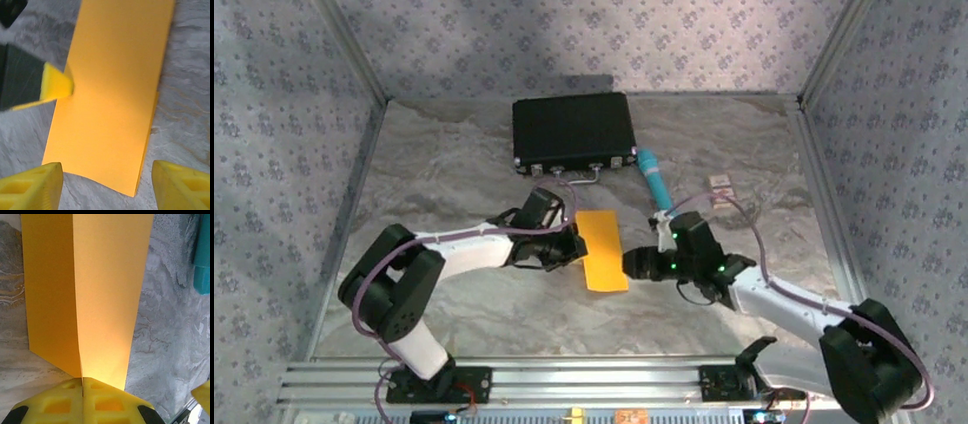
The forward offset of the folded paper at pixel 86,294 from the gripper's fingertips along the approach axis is 0.033 metres.
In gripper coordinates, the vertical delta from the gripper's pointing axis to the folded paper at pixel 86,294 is 0.041 metres up.
